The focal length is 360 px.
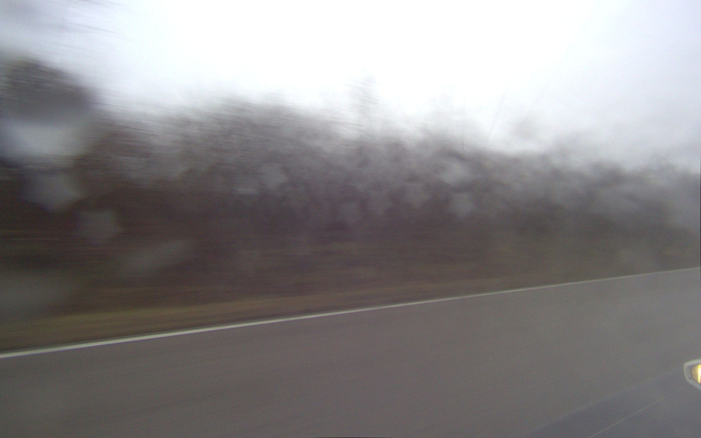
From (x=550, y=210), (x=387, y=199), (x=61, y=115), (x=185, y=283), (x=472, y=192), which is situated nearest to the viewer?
(x=185, y=283)

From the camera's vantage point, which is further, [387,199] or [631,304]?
[387,199]

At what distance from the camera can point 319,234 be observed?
10688 mm

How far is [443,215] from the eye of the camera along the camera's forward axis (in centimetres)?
1368

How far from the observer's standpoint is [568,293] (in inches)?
305

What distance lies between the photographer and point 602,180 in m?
19.8

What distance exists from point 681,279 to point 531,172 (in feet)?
27.1

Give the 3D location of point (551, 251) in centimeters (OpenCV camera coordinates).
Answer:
(843, 122, 1529)

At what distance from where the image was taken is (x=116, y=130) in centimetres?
886

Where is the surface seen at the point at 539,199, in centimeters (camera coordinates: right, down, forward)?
(896, -103, 1732)

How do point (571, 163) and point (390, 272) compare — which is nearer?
point (390, 272)

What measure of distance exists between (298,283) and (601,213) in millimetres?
17890

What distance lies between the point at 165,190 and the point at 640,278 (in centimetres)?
1285

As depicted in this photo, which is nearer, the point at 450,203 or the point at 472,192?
the point at 450,203

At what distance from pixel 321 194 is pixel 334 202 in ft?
2.28

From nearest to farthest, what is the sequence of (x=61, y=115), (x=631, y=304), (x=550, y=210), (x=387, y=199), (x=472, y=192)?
(x=631, y=304) → (x=61, y=115) → (x=387, y=199) → (x=472, y=192) → (x=550, y=210)

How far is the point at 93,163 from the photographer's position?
8.41 m

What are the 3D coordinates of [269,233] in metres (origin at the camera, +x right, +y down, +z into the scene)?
(-2.30, 0.30, 9.89)

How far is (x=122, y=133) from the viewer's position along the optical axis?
8.97 metres

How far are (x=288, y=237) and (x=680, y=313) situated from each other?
8457 millimetres

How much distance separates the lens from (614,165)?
2115 cm

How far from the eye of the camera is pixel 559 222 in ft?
58.8

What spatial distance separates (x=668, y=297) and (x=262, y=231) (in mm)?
9528
